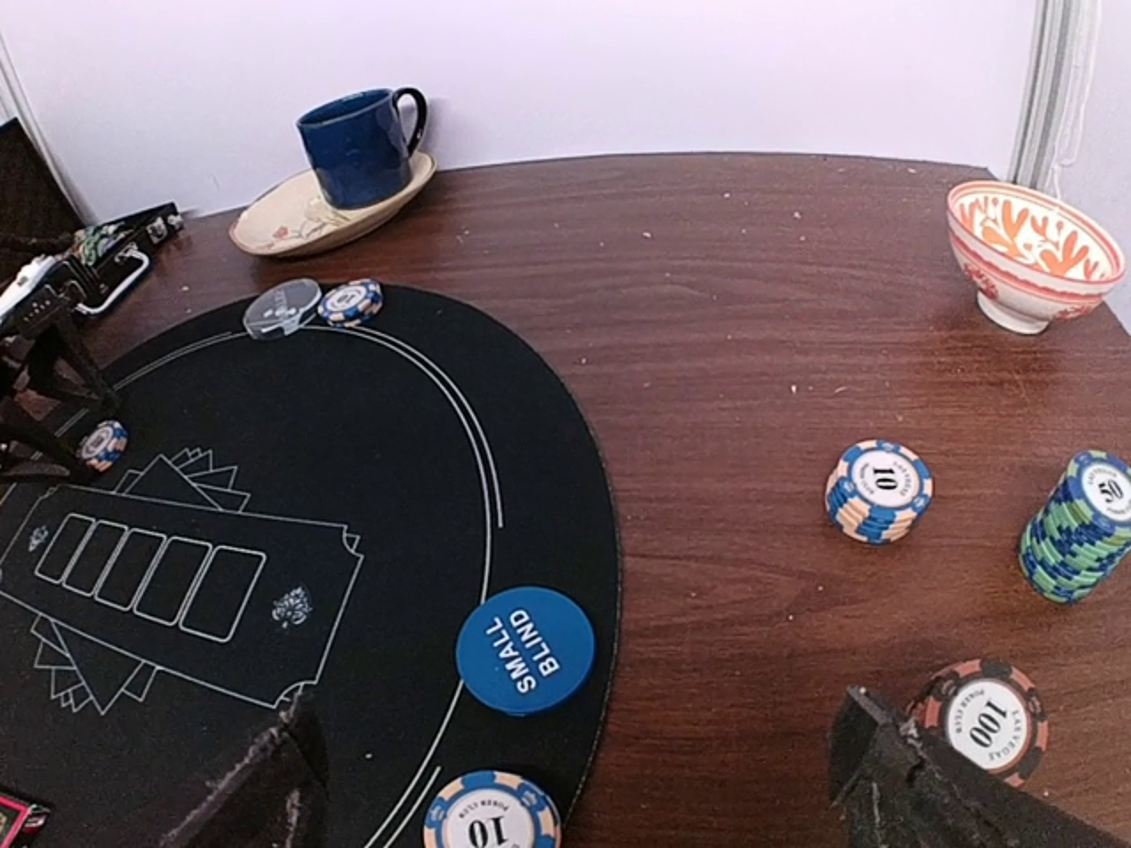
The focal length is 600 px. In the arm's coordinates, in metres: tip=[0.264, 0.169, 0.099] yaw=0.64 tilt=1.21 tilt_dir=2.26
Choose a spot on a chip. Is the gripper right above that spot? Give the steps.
Chip: pixel (488, 808)
Going straight down, the gripper lands at: (627, 812)
Offset right in the picture ~ -0.041 m
Offset up in the picture ~ 0.000 m
Picture right, in the arm's axes = (cos(yaw), sin(yaw)) = (cos(0.64), sin(0.64)) = (0.802, 0.597)
Picture up, in the arm's axes = (-sin(yaw), cos(yaw)) = (-0.597, 0.802)
Move = offset right * picture right + offset up * picture up = -0.041 * (0.802, 0.597) + 0.000 * (-0.597, 0.802) = (-0.033, -0.024) m
Target = tip + move = (0.264, 0.169) + (-0.033, -0.024) = (0.231, 0.145) m
Distance to move = sqrt((-0.033)**2 + (-0.024)**2) = 0.041 m
Lined up (within 0.02 m)? 0.041 >= 0.02, so no
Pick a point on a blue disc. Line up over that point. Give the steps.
Blue disc: pixel (527, 645)
Going straight down, the gripper lands at: (627, 812)
Offset right in the picture ~ -0.031 m
Offset up in the picture ~ 0.058 m
Picture right, in the arm's axes = (cos(yaw), sin(yaw)) = (cos(0.64), sin(0.64)) = (0.802, 0.597)
Picture up, in the arm's axes = (-sin(yaw), cos(yaw)) = (-0.597, 0.802)
Move = offset right * picture right + offset up * picture up = -0.031 * (0.802, 0.597) + 0.058 * (-0.597, 0.802) = (-0.059, 0.028) m
Target = tip + move = (0.264, 0.169) + (-0.059, 0.028) = (0.205, 0.197) m
Distance to move = sqrt((-0.059)**2 + 0.028**2) = 0.065 m
Lined up before the move (within 0.02 m)? 0.065 >= 0.02, so no
